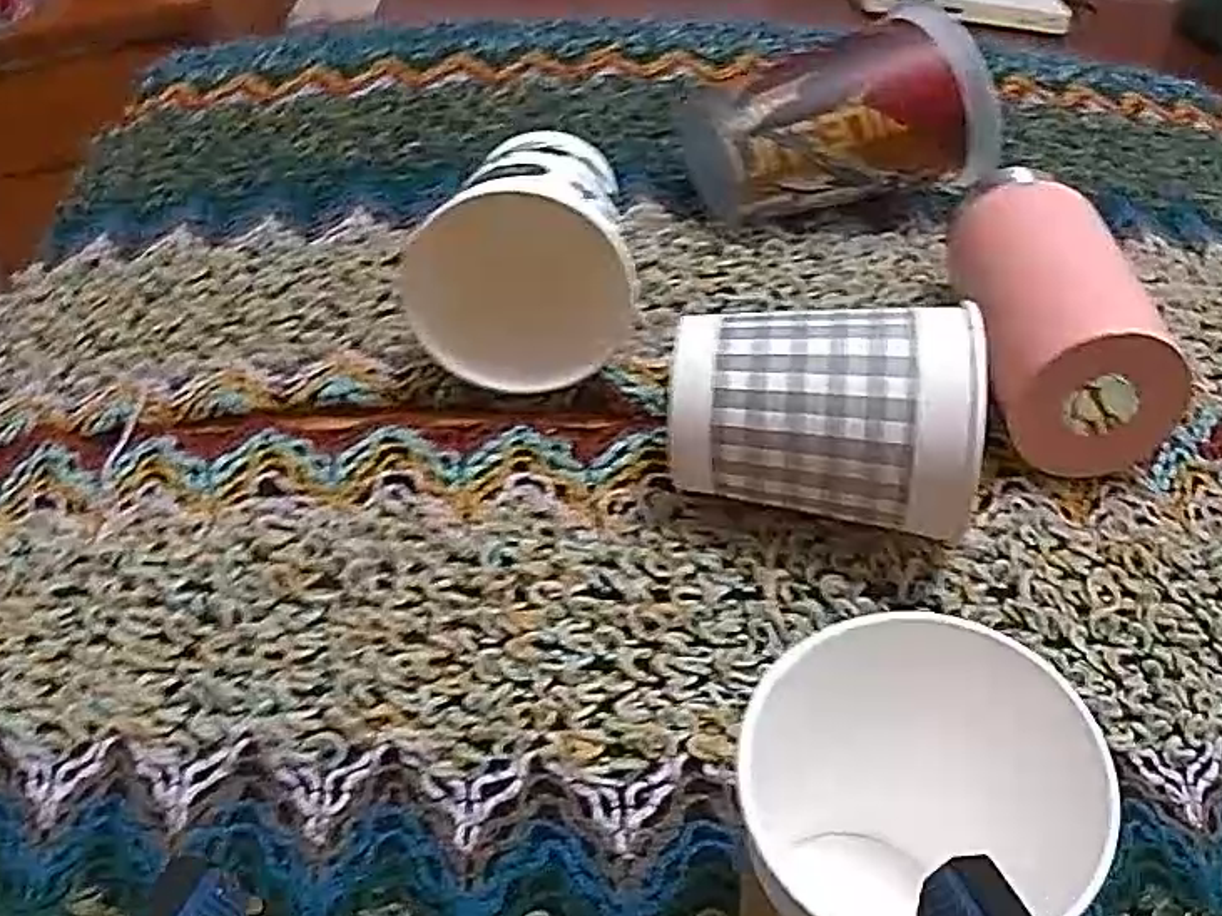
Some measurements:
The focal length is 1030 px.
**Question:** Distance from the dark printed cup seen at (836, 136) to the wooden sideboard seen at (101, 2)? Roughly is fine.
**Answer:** 1167 mm

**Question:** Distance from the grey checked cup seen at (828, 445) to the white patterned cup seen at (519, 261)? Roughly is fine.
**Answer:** 110 mm

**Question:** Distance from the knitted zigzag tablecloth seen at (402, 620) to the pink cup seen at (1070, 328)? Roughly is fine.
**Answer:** 217 mm

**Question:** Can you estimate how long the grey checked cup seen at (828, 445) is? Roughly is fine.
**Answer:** 86 mm

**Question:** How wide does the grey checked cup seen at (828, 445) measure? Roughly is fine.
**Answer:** 59 mm

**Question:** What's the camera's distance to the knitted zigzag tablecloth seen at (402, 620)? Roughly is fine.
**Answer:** 289 mm

